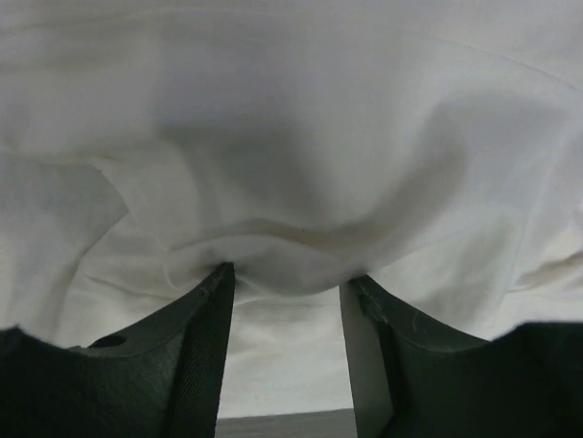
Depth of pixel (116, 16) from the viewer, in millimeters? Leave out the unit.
102
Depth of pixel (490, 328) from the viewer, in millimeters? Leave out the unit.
183
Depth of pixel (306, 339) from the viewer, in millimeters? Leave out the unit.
176
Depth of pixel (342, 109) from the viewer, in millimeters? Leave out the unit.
126
